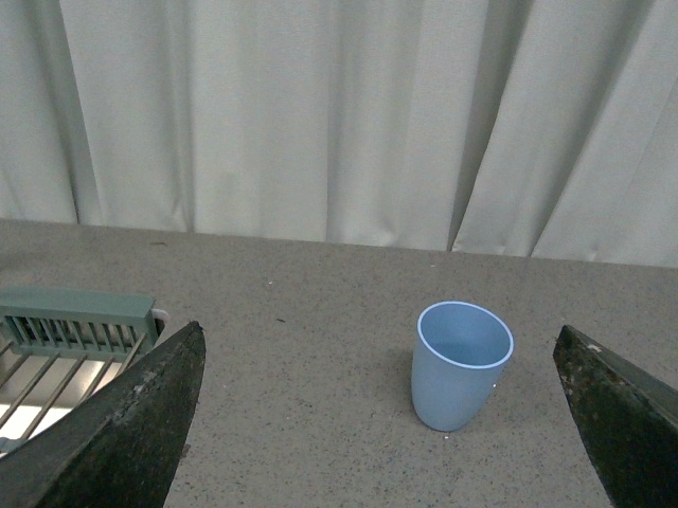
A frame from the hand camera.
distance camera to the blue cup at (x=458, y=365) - 13 inches
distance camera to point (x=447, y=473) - 14 inches
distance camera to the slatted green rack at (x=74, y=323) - 19 inches
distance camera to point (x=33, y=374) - 18 inches
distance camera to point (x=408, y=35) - 20 inches
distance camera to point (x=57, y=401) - 17 inches
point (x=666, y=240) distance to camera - 25 inches
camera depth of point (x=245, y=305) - 21 inches
